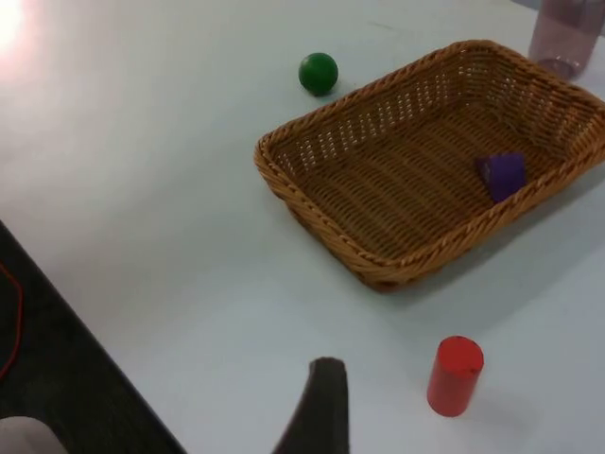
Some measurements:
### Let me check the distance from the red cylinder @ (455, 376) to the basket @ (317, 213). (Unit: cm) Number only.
16.1

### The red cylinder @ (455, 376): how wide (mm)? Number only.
28

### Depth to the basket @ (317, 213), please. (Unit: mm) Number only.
449

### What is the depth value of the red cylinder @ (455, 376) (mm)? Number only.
363

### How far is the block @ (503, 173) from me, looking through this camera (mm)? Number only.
508

